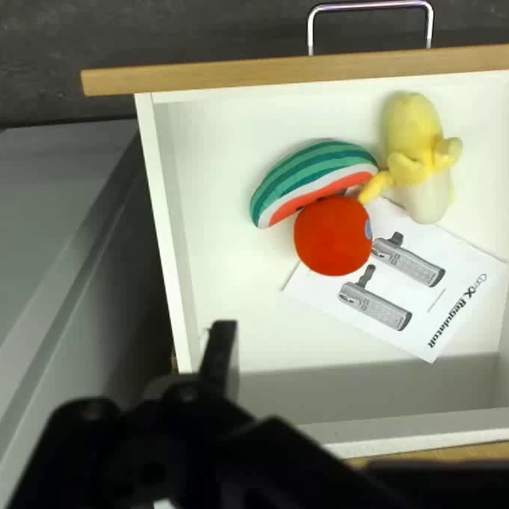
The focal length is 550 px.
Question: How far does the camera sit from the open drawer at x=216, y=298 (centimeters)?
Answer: About 62.5 cm.

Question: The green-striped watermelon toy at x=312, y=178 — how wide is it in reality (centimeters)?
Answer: 5.0 cm wide.

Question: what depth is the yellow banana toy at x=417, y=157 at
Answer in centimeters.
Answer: Roughly 51.0 cm.

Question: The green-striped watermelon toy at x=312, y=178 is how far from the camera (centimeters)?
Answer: Around 51.2 cm.

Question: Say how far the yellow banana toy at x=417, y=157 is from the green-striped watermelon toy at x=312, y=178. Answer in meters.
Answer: Close to 0.099 m.

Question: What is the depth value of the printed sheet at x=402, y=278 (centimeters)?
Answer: 62.5 cm or so.

